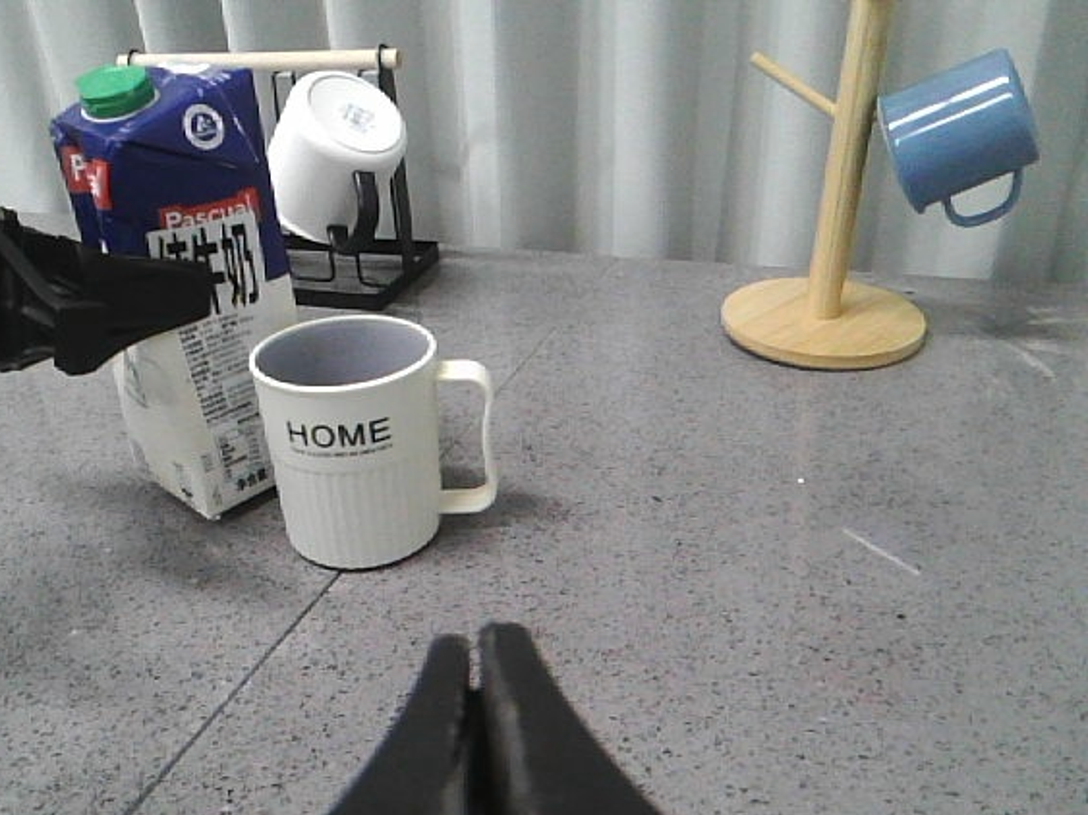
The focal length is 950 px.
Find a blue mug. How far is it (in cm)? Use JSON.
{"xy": [957, 130], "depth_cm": 53.0}
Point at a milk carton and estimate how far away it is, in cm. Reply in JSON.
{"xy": [157, 145], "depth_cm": 38.8}
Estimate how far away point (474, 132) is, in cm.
81.9
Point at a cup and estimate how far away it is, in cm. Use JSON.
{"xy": [321, 404], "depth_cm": 39.2}
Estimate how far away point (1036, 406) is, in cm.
54.1
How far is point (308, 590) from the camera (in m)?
0.430
